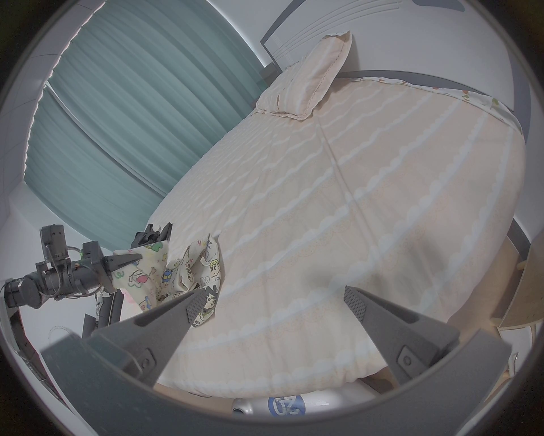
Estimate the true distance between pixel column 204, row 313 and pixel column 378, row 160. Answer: approximately 39.8 centimetres
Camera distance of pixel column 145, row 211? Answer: approximately 152.3 centimetres
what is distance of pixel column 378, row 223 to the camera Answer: approximately 15.7 centimetres
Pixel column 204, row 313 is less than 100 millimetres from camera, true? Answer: no
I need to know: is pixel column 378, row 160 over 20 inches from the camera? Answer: no
